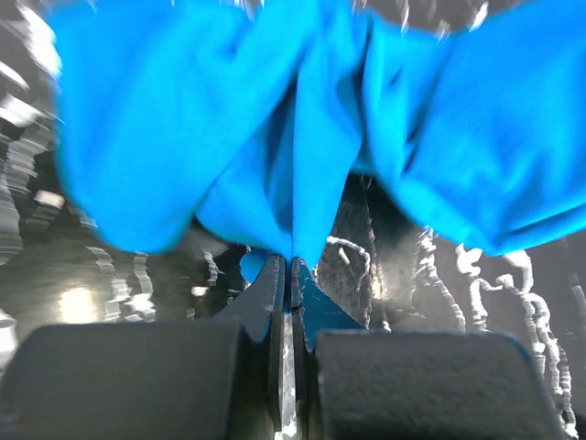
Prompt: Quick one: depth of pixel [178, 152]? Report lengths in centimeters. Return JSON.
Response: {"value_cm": 15.9}

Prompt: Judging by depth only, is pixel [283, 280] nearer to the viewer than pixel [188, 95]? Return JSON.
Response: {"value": true}

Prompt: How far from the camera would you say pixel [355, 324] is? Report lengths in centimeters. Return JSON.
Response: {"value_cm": 8.1}

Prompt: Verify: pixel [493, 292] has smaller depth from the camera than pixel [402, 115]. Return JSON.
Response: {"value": false}

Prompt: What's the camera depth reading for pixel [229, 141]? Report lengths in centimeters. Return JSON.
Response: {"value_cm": 16.1}

